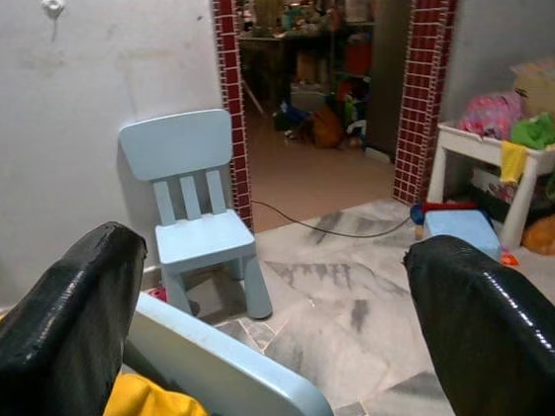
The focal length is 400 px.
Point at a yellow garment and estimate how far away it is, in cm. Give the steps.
Position in the image: (513, 153)
Opposite edges: (513, 183), (514, 143)
Span in the image = √((514 − 513)² + (183 − 143)²) = 40 px
True span ≈ 13.0 cm
Distance = focal length × true span / span in the image = 400 × 13.0 / 40 = 130.0 cm
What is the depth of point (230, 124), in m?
1.216
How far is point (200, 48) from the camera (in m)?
1.161
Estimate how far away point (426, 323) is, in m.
0.092
